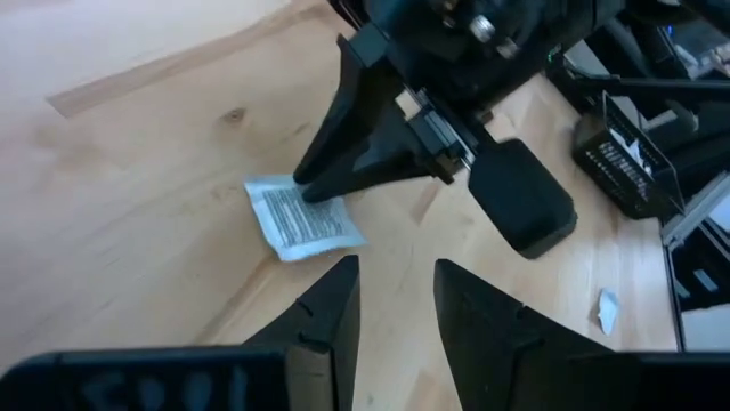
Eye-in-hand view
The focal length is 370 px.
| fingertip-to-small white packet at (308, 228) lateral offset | left: 43mm |
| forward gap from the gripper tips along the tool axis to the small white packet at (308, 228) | 87mm |
